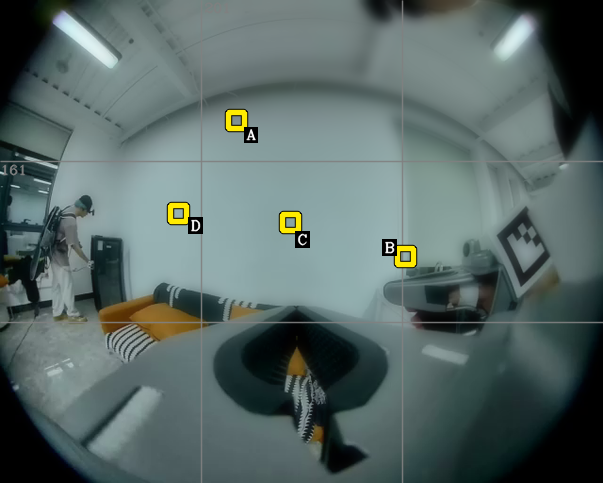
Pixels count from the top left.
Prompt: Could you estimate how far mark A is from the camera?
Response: 1091 millimetres.

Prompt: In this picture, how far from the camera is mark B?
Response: The depth is 969 millimetres.

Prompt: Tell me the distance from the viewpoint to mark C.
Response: About 1023 millimetres from the camera.

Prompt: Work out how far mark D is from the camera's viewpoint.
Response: It's about 1081 millimetres away.

